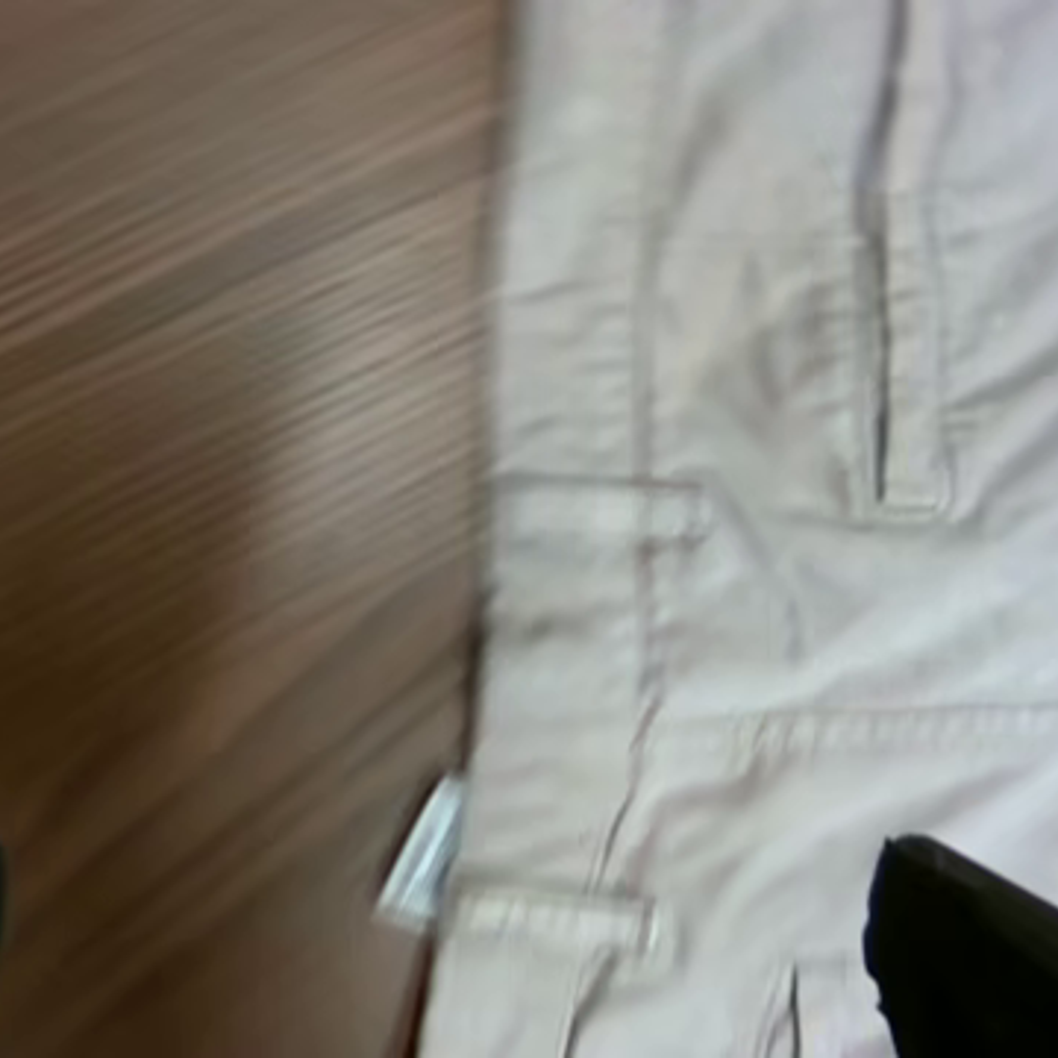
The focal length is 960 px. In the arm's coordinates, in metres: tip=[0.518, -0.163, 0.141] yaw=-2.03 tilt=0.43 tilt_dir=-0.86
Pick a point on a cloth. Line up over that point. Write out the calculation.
Cloth: pixel (938, 304)
Spot straight below the gripper: (335, 626)
Offset right in the image: about 0.165 m
Offset up in the image: about 0.086 m
Image right, in the arm's axes = (cos(yaw), sin(yaw)) = (cos(-2.03), sin(-2.03)) = (-0.443, -0.896)
Image up, in the arm's axes = (-sin(yaw), cos(yaw)) = (0.896, -0.443)
Move = offset right * image right + offset up * image up = 0.165 * (-0.443, -0.896) + 0.086 * (0.896, -0.443) = (0.004, -0.186) m
New position = tip + move = (0.518, -0.163) + (0.004, -0.186) = (0.522, -0.349) m
Distance to move = sqrt(0.004^2 + (-0.186)^2) = 0.186 m
Already lined up (within 0.02 m)? 0.186 >= 0.02, so no
